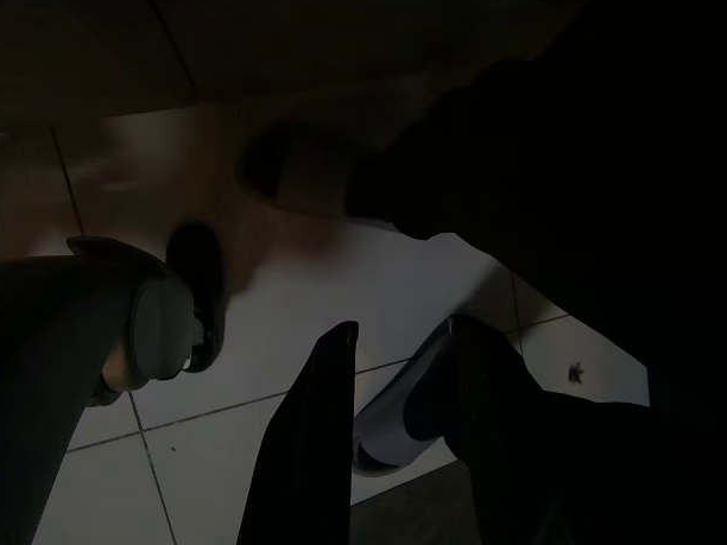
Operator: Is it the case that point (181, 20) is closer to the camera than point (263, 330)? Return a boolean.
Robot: True
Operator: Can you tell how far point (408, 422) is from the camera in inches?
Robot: Close to 24.4 inches.
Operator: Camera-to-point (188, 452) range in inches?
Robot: It's 24.5 inches away.
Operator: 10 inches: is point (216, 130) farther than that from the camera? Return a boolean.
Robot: True
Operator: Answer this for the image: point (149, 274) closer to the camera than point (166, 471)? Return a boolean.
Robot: True
